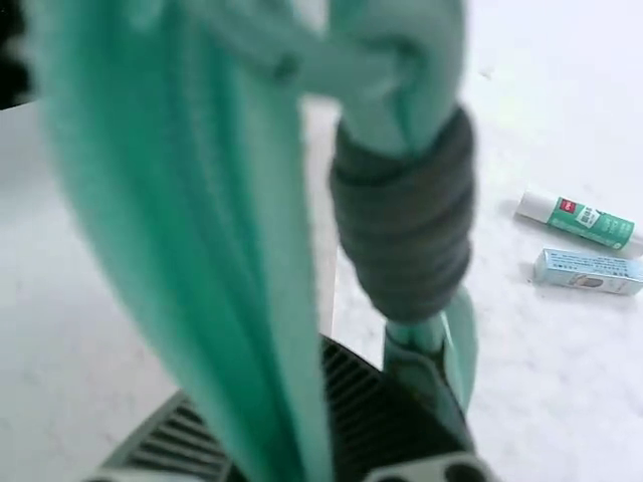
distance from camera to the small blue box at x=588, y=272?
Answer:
Roughly 26.9 cm.
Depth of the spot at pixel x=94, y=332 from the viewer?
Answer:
Depth: 26.7 cm.
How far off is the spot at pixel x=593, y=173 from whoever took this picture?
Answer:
I'd say 33.8 cm.
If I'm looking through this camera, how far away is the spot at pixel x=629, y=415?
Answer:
That's 23.2 cm.
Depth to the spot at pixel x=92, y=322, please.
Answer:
It's 27.0 cm away.
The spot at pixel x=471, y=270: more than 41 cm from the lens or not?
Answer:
Nope
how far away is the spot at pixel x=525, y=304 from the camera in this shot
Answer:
Looks like 27.3 cm.
